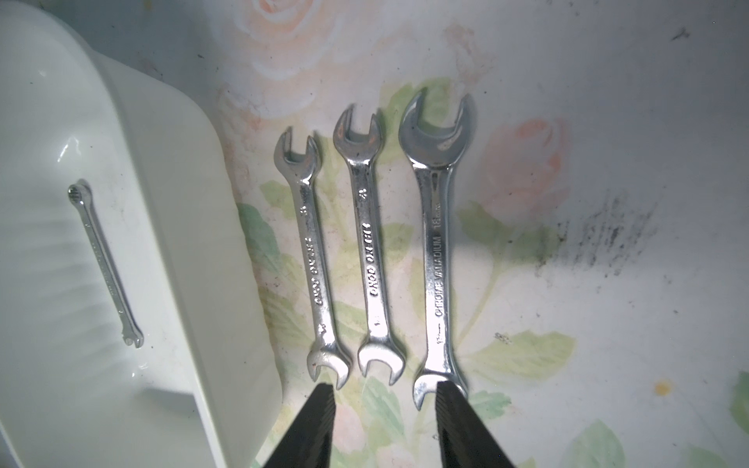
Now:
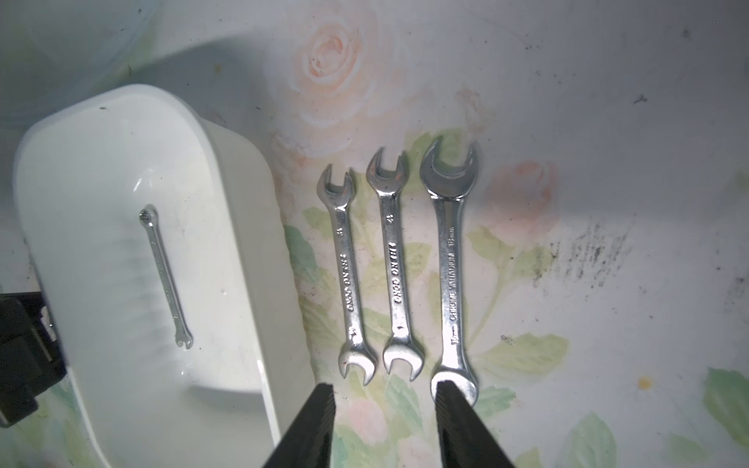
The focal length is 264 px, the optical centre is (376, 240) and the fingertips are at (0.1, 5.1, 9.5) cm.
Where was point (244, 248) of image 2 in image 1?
[167, 230]
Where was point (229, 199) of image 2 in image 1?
[140, 165]
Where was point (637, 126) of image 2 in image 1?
[673, 71]
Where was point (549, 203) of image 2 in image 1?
[558, 173]
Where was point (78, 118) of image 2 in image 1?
out of view
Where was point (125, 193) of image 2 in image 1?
[46, 165]
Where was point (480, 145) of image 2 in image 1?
[473, 99]
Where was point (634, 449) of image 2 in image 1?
[645, 461]
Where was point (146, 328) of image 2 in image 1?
[85, 326]
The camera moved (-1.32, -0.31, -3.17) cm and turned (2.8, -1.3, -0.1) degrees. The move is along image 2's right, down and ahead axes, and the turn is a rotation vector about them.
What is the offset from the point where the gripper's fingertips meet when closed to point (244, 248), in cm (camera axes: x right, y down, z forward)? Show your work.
Match in image 1: (167, 230)
Lens distortion: small
Corrected for the turn = (167, 230) rotated by (-2.8, 1.3, 0.1) degrees = (177, 243)
Shift in x = 177 − 244 = -67 px
Pixels from centre = 177 − 376 = -199 px
Depth = (focal length × move right − pixels from centre × move ahead) / shift = (264 × (-1.32) − (-199) × (-3.17)) / (-67) = (-348.48 − 630.83) / (-67) = -979.31 / (-67) = 14.6 cm
Right of the camera = (x − centre x) × depth / focal length = (244 − 376) × 14.6 / 264 = -7.3 cm
Down from the camera = (y − centre y) × depth / focal length = (248 − 240) × 14.6 / 264 = 0.4 cm
Offset = (right, down, depth) − fingertips = (-7.3, 0.4, 14.6) − (0.1, 5.1, 9.5) = (-7.4, -4.7, 5.1) cm
Is that point where the fingertips would close? no
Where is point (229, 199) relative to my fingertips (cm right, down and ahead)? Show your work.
Match in image 1: (140, 165)
Lens distortion: small
Corrected for the turn = (140, 165) rotated by (-2.8, 1.3, 0.1) degrees = (153, 180)
Shift in x = 153 − 229 = -76 px
Pixels from centre = 153 − 376 = -223 px
Depth = (focal length × move right − pixels from centre × move ahead) / shift = (264 × (-1.32) − (-223) × (-3.17)) / (-76) = (-348.48 − 706.91) / (-76) = -1055.39 / (-76) = 13.9 cm
Right of the camera = (x − centre x) × depth / focal length = (229 − 376) × 13.9 / 264 = -7.7 cm
Down from the camera = (y − centre y) × depth / focal length = (199 − 240) × 13.9 / 264 = -2.2 cm
Offset = (right, down, depth) − fingertips = (-7.7, -2.2, 13.9) − (0.1, 5.1, 9.5) = (-7.8, -7.3, 4.4) cm
Is that point where the fingertips would close? no
